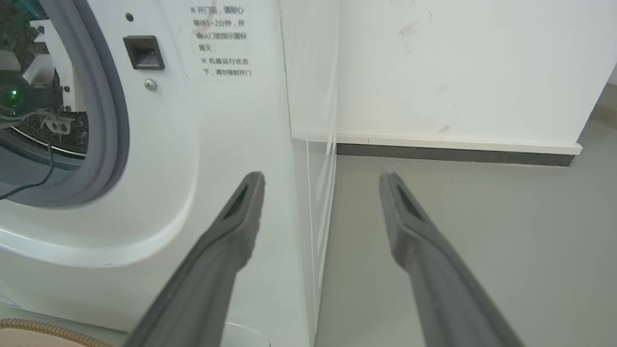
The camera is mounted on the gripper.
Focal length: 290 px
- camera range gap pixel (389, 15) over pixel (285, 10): 509 mm
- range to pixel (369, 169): 867 mm
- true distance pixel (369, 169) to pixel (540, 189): 452 mm
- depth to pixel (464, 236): 648 mm
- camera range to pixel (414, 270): 79 mm
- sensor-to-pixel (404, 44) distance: 701 mm
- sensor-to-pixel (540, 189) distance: 744 mm
